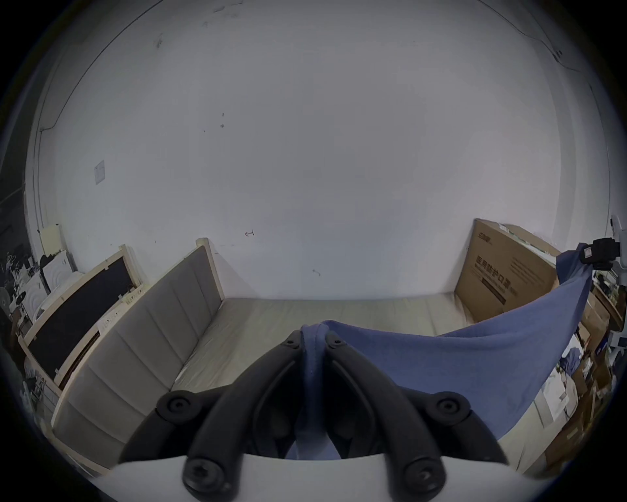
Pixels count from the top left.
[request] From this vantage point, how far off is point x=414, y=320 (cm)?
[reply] 81.4 cm
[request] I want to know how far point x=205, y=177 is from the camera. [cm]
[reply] 76.8 cm
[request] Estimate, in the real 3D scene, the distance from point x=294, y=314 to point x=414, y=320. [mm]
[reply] 620 mm
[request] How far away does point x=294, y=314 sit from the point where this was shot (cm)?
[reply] 91.3 cm
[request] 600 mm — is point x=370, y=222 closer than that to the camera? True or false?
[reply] false
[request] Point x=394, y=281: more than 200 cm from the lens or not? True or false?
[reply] false
